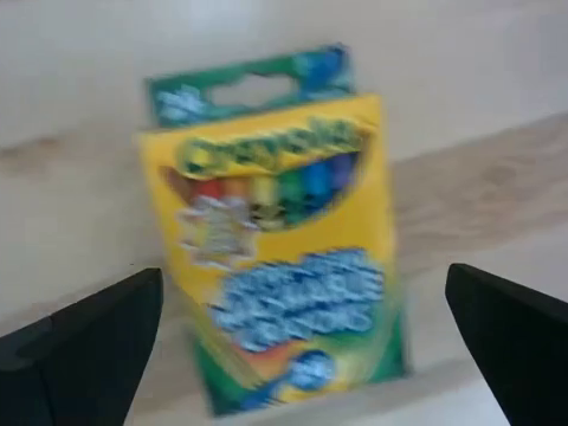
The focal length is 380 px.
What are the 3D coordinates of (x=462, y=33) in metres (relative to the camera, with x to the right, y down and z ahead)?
(0.068, -0.069, 0.150)

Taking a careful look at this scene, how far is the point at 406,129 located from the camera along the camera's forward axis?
6.05 inches

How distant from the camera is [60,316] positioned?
0.073 meters

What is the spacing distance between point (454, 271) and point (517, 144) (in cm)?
9.0

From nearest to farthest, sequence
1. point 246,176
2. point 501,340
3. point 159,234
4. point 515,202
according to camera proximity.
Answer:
point 501,340 < point 246,176 < point 159,234 < point 515,202

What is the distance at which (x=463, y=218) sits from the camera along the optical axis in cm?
16.7

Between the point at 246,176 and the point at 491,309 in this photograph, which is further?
the point at 246,176

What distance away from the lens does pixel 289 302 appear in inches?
4.87

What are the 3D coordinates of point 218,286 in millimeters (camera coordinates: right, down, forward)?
(-21, 23, 120)

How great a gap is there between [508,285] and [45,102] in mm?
148

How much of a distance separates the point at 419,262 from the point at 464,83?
0.075m

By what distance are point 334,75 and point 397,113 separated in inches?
1.15

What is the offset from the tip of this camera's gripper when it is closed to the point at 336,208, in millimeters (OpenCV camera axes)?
(10, -22, 9)

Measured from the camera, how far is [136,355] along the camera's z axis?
0.088 metres

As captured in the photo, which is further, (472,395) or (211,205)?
(472,395)

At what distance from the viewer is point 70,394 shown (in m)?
0.064

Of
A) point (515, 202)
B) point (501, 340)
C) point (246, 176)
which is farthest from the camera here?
point (515, 202)

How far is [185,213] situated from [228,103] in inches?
1.88

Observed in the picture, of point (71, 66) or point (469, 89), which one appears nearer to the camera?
point (71, 66)

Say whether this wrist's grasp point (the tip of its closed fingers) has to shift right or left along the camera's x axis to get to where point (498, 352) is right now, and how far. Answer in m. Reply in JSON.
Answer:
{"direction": "right", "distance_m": 0.043}

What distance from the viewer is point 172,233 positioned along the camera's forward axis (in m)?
0.115

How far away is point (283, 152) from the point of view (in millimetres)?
113

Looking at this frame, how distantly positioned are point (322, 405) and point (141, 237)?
0.111 m

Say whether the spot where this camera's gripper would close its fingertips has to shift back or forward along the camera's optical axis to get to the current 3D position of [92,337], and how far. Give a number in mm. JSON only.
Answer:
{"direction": "back", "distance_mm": 39}

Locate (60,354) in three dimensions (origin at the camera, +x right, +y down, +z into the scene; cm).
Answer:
(-3.7, 2.3, 6.2)

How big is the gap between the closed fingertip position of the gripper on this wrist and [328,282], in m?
0.017

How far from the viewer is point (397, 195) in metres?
0.159
